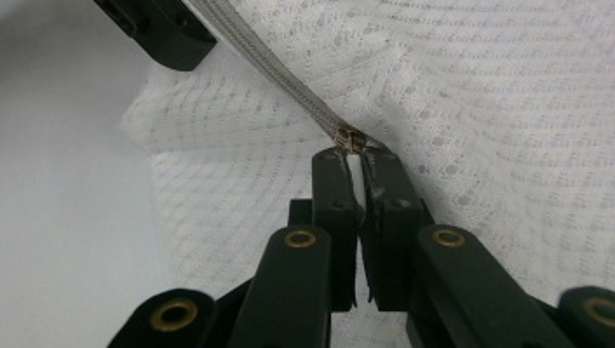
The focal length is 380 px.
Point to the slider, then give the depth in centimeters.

column 351, row 140, 10 centimeters

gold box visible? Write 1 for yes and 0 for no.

0

